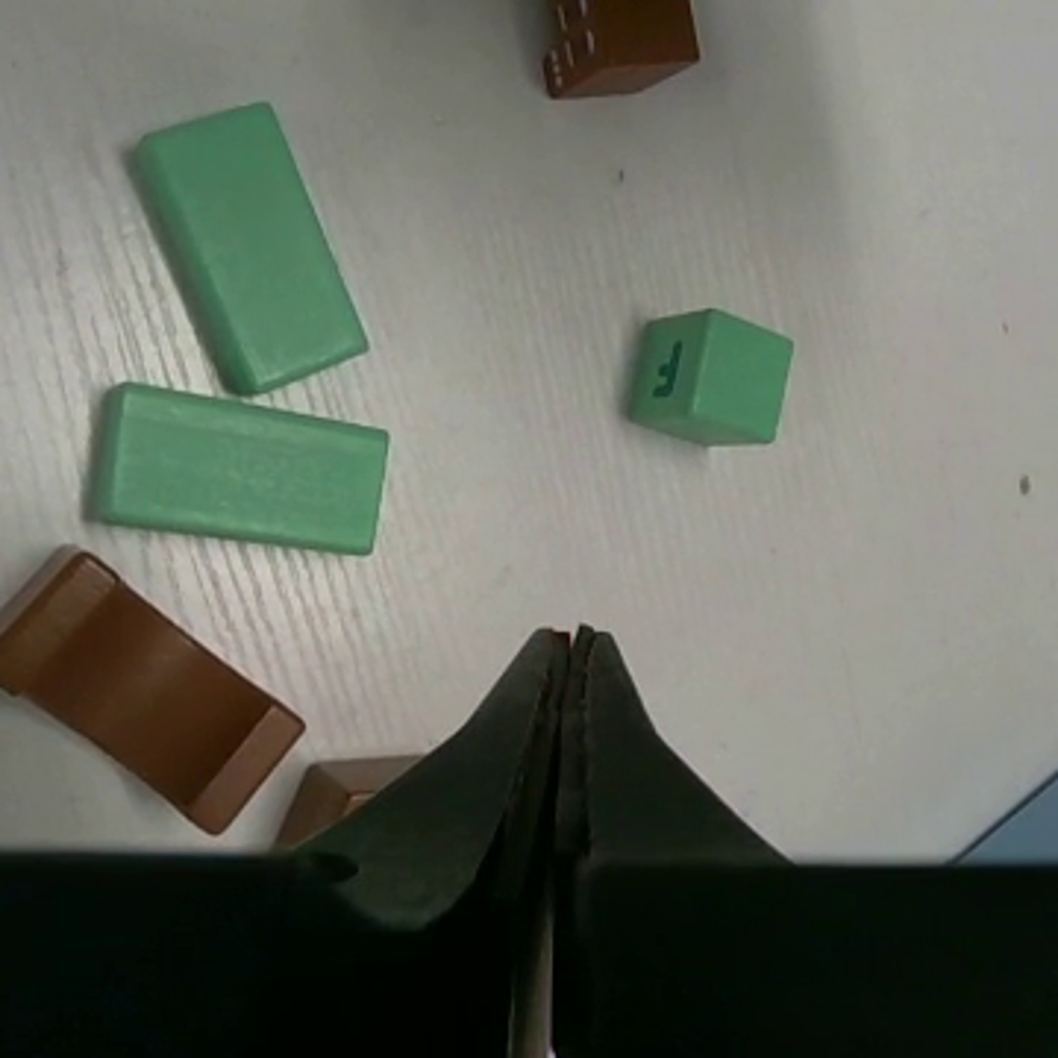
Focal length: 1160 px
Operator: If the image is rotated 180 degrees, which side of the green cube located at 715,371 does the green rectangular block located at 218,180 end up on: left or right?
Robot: right
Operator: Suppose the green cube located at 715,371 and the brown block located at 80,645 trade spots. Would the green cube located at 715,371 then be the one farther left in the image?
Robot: yes
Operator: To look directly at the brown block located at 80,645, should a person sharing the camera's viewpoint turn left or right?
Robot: left
